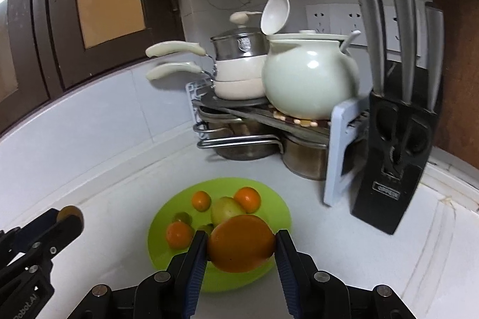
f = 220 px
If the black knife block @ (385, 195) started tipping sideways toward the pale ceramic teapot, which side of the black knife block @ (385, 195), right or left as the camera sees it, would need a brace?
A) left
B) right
A
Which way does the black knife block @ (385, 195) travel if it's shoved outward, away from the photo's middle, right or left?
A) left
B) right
B
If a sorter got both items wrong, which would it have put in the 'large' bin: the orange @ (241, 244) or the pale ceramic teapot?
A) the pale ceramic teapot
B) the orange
B
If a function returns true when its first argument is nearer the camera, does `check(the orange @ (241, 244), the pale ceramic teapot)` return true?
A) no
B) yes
B
